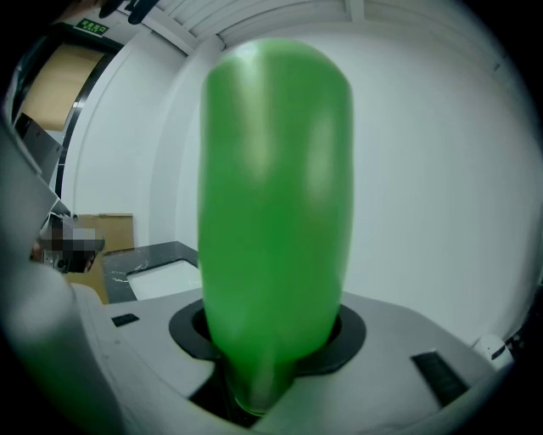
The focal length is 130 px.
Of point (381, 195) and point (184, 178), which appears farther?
point (184, 178)

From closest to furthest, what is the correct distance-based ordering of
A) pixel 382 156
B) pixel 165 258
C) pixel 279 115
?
1. pixel 279 115
2. pixel 382 156
3. pixel 165 258

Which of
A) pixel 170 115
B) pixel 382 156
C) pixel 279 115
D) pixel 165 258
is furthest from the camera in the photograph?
pixel 170 115

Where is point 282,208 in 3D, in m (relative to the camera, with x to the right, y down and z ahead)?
(0.004, -0.002, 0.040)

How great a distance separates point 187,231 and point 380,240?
97.4 cm

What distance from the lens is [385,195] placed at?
337 millimetres

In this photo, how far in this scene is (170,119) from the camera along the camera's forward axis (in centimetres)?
59.0

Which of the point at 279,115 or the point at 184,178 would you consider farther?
the point at 184,178

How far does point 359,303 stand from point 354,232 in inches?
10.96

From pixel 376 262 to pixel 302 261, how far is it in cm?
49.1

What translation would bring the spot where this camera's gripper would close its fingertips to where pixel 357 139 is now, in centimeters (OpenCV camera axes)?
(32.0, -32.3, 25.8)

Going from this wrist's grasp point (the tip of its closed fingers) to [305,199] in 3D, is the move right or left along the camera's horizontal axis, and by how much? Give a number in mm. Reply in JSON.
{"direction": "right", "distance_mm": 18}

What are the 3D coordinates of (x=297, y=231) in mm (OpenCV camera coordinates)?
(9, 5, 41)

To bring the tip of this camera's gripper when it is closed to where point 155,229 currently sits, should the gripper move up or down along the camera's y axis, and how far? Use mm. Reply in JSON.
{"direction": "down", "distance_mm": 38}

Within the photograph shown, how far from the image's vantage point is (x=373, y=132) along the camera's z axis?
1.107ft

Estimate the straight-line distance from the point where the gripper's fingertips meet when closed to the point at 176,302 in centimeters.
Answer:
42.8

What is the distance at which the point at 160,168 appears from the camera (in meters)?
0.630

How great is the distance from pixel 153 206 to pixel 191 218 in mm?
263

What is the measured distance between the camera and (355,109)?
1.165 ft

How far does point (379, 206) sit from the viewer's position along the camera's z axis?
0.347 metres

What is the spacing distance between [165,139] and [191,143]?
0.176 meters

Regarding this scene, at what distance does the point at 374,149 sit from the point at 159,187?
3.600 ft

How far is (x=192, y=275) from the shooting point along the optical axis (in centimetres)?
48.0

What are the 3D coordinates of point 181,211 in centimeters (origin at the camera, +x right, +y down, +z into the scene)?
(-57.5, -2.9, 74.5)

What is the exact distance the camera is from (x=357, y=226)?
37.8cm

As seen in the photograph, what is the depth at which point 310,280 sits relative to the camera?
0.043 meters

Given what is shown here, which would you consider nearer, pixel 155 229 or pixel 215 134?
pixel 215 134
